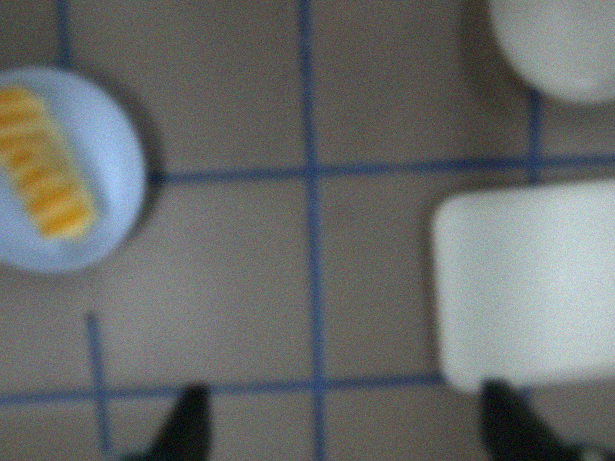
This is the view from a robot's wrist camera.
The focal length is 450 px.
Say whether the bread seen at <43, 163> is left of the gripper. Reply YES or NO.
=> YES
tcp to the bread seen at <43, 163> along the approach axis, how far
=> 10.9 in
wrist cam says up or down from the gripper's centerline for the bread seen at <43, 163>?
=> up
